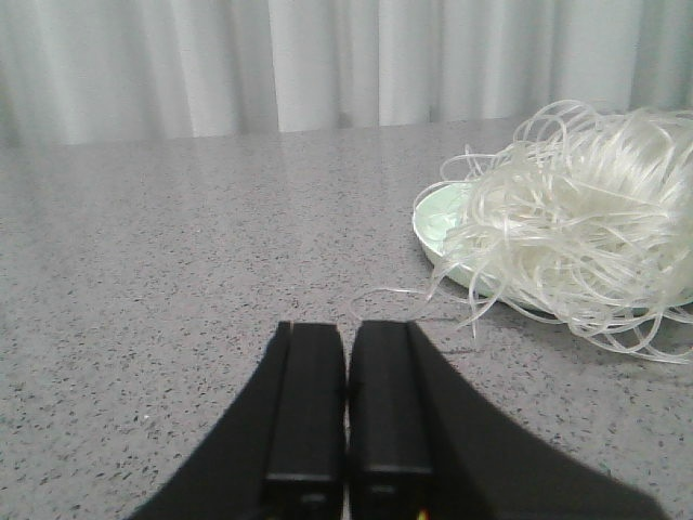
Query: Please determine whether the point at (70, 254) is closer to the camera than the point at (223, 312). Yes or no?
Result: no
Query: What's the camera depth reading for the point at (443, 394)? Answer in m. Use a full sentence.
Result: The point at (443, 394) appears at a camera distance of 0.083 meters.
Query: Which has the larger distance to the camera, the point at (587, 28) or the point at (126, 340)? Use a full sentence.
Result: Of the point at (587, 28) and the point at (126, 340), the more remote from the camera is the point at (587, 28).
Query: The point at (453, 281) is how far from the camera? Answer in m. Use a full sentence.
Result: From where the picture was taken, the point at (453, 281) is about 0.312 meters away.
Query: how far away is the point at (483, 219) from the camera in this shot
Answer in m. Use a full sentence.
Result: Looking through the camera, the point at (483, 219) is about 0.272 meters away.
